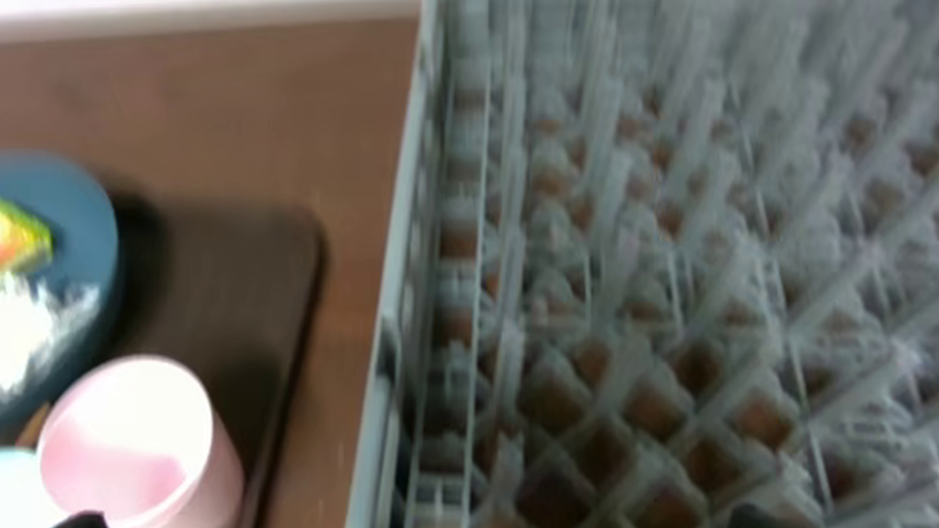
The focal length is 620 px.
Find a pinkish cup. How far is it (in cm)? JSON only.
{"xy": [137, 456], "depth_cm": 29.8}
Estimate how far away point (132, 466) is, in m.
0.295
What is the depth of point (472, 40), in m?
0.471
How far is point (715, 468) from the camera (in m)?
0.314
